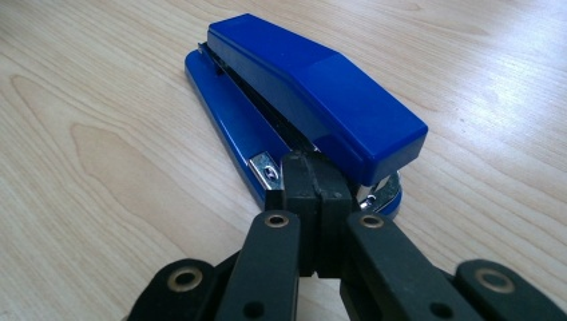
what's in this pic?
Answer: A black gripper is at the front end of a blue stapler resting on a light wood-grain surface.
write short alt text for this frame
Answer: Black gripper jaws at a blue stapler on a wood-grain tabletop.
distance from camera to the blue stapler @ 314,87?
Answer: 9 cm
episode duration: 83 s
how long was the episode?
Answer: 83 seconds
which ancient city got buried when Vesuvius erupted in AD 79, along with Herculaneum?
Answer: Pompeii was buried in that eruption.
